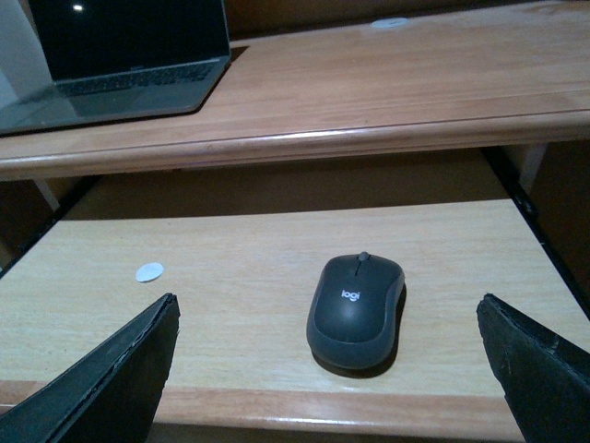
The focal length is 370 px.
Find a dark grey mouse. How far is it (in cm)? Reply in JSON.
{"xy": [356, 307], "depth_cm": 22.3}
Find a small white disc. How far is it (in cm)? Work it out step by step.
Pixel: (148, 271)
Endpoints: (135, 275), (163, 269)
Apparent size = sqrt((163 - 135)^2 + (275 - 269)^2) = 29 px
Physical size: about 2.6 cm
Distance = focal length * physical size / apparent size = 370 * 2.6 / 29 = 33.2 cm
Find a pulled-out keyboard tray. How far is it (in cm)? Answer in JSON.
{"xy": [230, 258], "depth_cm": 32.8}
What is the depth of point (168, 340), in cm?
9.3
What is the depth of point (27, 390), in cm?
23.4
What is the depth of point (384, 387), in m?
0.22
